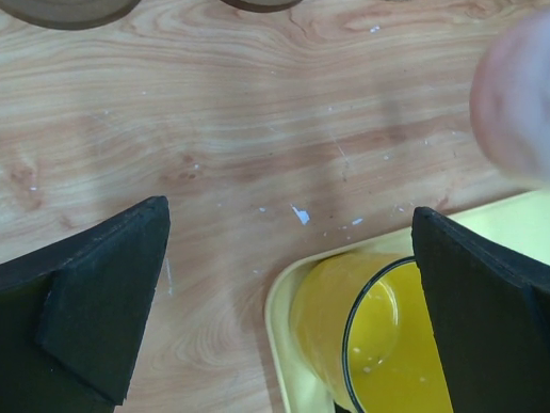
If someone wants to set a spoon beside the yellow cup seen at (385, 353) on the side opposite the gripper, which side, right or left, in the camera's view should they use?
right

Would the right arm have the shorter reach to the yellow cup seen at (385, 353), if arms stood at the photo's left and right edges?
yes

